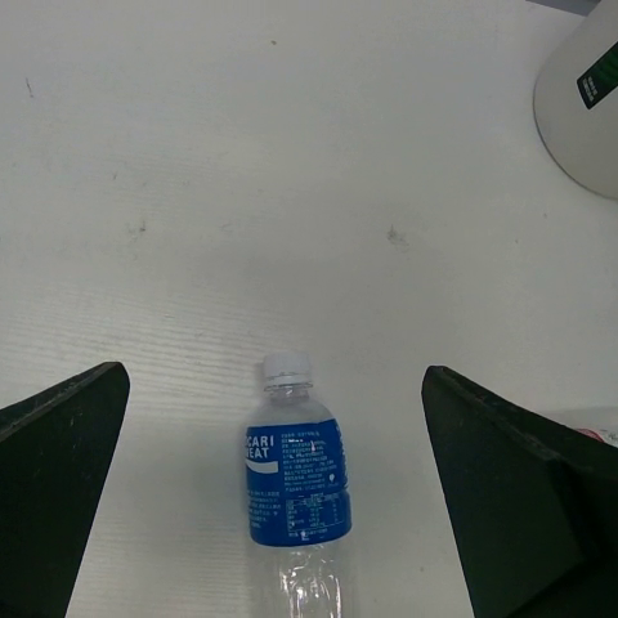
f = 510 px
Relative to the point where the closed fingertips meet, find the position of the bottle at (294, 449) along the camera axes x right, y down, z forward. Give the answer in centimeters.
(0.6, 6.0, 14.1)
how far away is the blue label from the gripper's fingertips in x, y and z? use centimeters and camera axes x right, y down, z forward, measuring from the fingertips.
(0.7, 7.4, 13.7)
